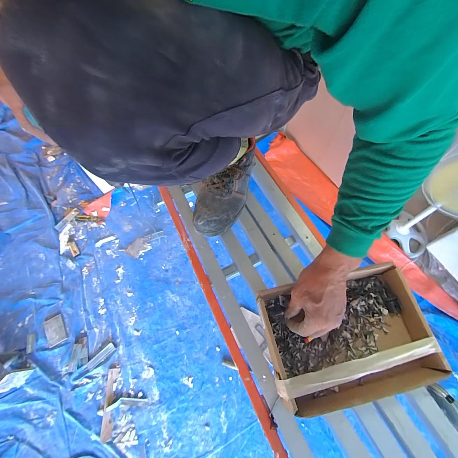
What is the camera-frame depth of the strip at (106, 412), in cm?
130.4
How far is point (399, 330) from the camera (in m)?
0.40
